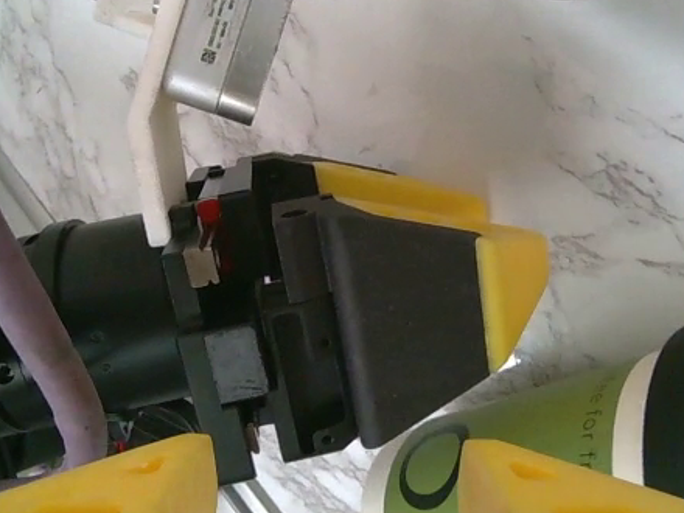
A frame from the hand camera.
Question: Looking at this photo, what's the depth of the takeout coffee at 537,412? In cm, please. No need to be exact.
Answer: 16

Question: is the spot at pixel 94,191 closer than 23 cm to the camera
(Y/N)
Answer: N

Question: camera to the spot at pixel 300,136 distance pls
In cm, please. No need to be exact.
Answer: 27

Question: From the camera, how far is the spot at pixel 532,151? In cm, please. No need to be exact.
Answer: 21

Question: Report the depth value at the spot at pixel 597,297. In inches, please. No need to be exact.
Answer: 8

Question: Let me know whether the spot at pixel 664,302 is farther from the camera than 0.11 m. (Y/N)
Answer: Y

